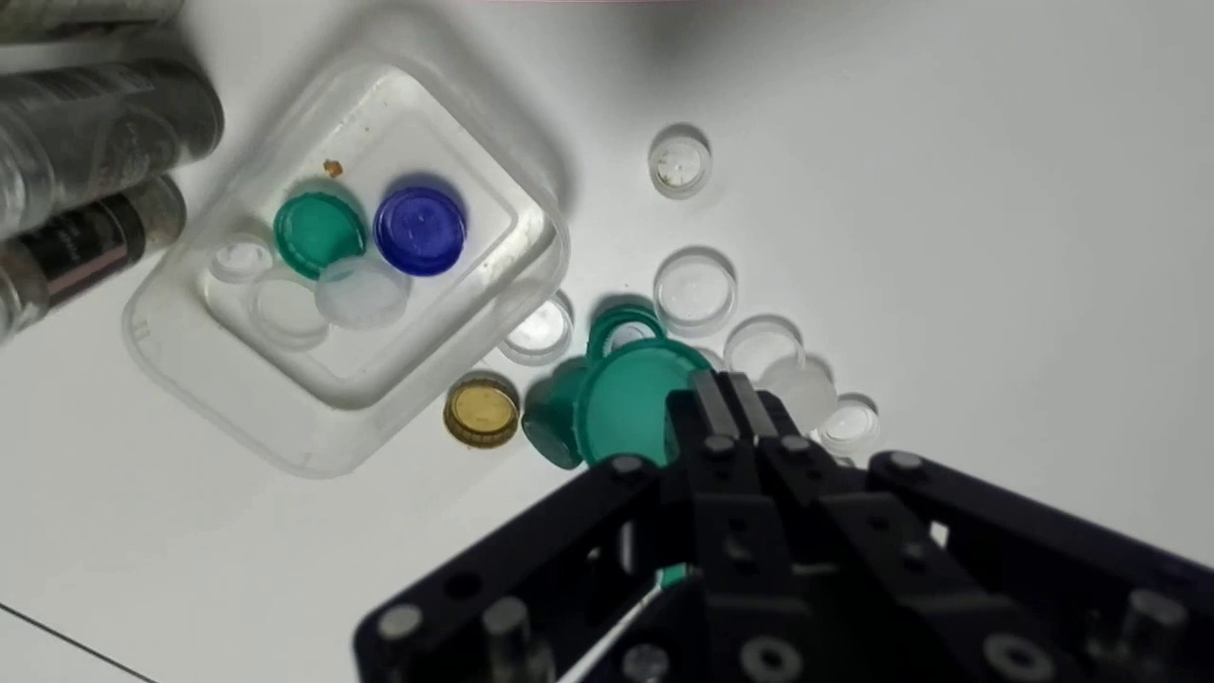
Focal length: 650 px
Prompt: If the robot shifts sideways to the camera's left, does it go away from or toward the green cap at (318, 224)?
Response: toward

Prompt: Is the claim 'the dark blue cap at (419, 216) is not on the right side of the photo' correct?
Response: yes

